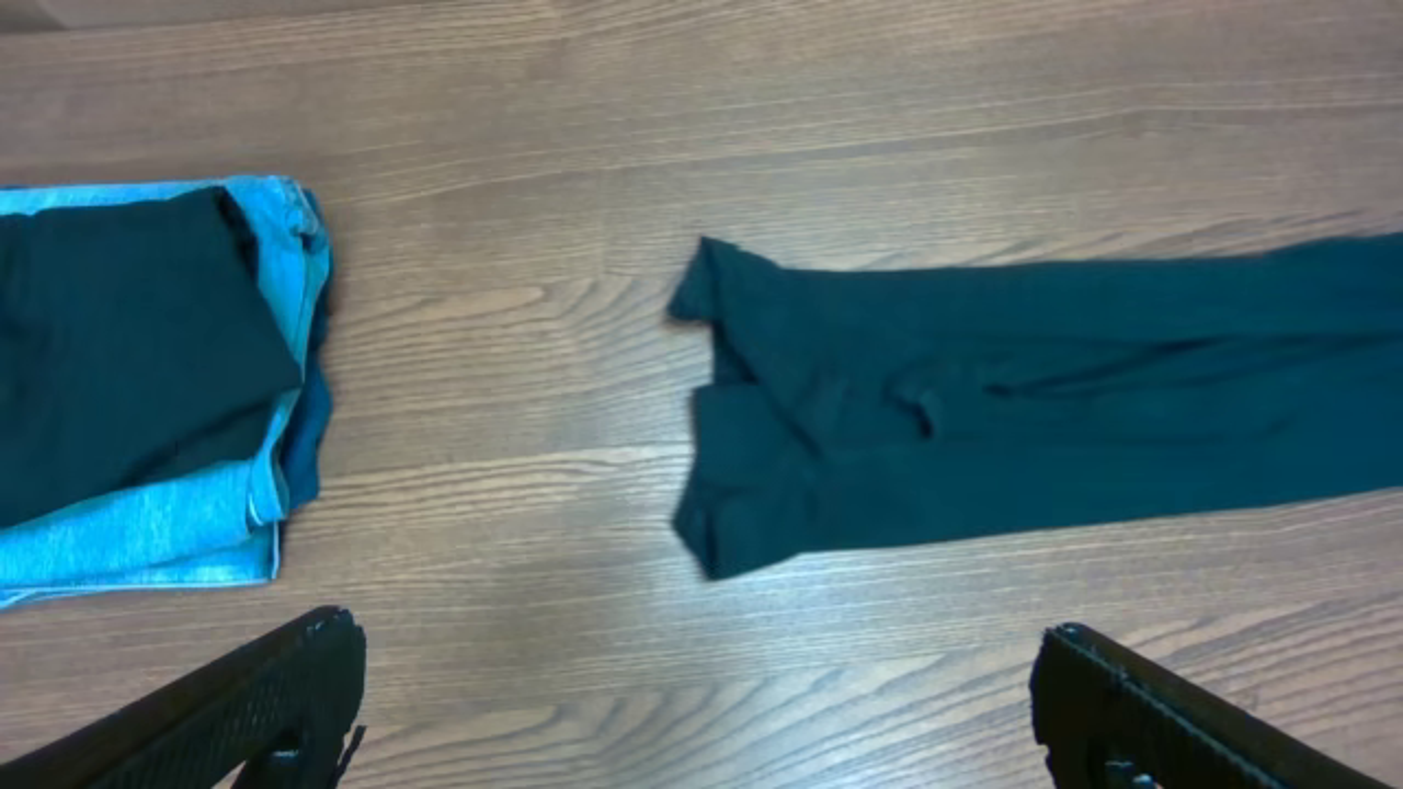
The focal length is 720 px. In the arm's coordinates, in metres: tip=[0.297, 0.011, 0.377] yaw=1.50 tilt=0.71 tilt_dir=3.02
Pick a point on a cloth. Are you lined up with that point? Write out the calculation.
Cloth: at (178, 533)
Spot straight below the gripper: (674, 592)
Error right in the picture ≈ -0.287 m
Error up in the picture ≈ 0.029 m
Picture right, in the arm's axes = (cos(yaw), sin(yaw)) = (cos(1.50), sin(1.50)) = (0.071, 0.997)
Picture up, in the arm's axes = (-sin(yaw), cos(yaw)) = (-0.997, 0.071)
Move = error right × picture right + error up × picture up = -0.287 × (0.071, 0.997) + 0.029 × (-0.997, 0.071) = (-0.049, -0.284) m
New position = tip + move = (0.297, 0.011) + (-0.049, -0.284) = (0.248, -0.273) m
Distance to move = √((-0.049)² + (-0.284)²) = 0.288 m
Lined up (within 0.02 m)? 0.288 ≥ 0.02, so no
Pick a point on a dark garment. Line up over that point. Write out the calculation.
Dark garment: at (147, 364)
Spot straight below the gripper: (674, 592)
Error right in the picture ≈ -0.288 m
Error up in the picture ≈ 0.116 m
Picture right, in the arm's axes = (cos(yaw), sin(yaw)) = (cos(1.50), sin(1.50)) = (0.071, 0.997)
Picture up, in the arm's axes = (-sin(yaw), cos(yaw)) = (-0.997, 0.071)
Move = error right × picture right + error up × picture up = -0.288 × (0.071, 0.997) + 0.116 × (-0.997, 0.071) = (-0.136, -0.279) m
New position = tip + move = (0.297, 0.011) + (-0.136, -0.279) = (0.161, -0.268) m
Distance to move = √((-0.136)² + (-0.279)²) = 0.310 m
Already lined up (within 0.02 m)? 0.310 ≥ 0.02, so no
